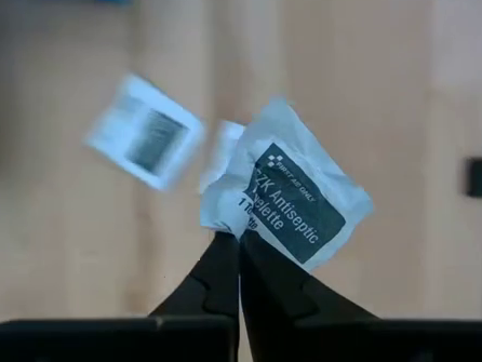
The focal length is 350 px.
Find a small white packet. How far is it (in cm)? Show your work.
Position in the image: (148, 134)
Edges: (110, 108), (188, 161)
Span in pixels = sqrt((188 - 110)^2 + (161 - 108)^2) = 94 px
Actual span: about 5.8 cm
Depth = focal length * actual span / span in pixels = 350 * 5.8 / 94 = 21.6 cm
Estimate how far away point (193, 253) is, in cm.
22.5
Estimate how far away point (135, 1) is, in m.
0.21
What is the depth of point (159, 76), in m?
0.22
